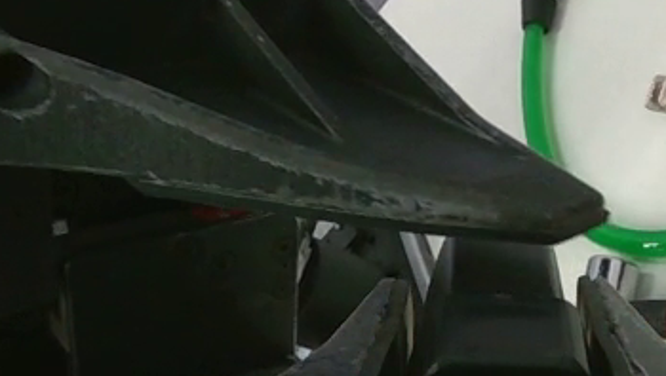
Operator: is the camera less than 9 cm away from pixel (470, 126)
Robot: No.
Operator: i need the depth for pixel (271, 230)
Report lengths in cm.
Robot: Around 18.4 cm.
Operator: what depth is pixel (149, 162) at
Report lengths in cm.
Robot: Around 11.9 cm.
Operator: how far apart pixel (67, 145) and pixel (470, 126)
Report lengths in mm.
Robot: Around 59 mm.
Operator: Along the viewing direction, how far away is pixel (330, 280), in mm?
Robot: Around 468 mm.
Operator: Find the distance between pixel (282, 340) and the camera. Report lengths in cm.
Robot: Around 19.5 cm.
